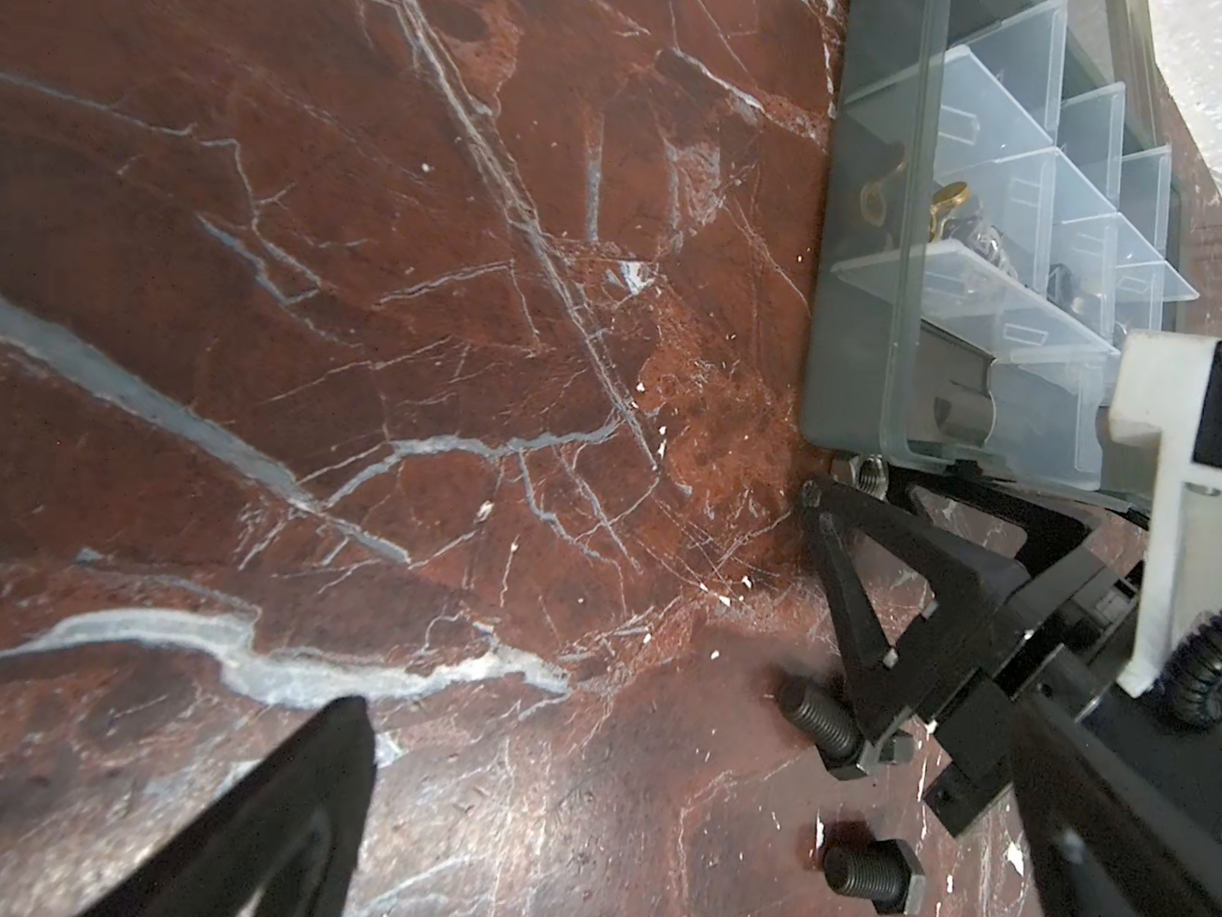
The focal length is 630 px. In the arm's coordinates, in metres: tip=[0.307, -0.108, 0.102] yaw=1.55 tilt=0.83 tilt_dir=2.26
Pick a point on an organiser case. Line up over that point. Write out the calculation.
Organiser case: pixel (861, 324)
Where the gripper would land: (463, 596)
Error right in the image ≈ 0.127 m
Error up in the image ≈ 0.073 m
Image right, in the arm's axes = (cos(yaw), sin(yaw)) = (cos(1.55), sin(1.55)) = (0.021, 1.000)
Image up, in the arm's axes = (-sin(yaw), cos(yaw)) = (-1.000, 0.021)
Move = error right × image right + error up × image up = 0.127 × (0.021, 1.000) + 0.073 × (-1.000, 0.021) = (-0.070, 0.129) m
Goal = tip + move = (0.307, -0.108) + (-0.070, 0.129) = (0.237, 0.021) m
Length of the move = √((-0.070)² + 0.129²) = 0.147 m
Lined up already (within 0.02 m)? 0.147 ≥ 0.02, so no
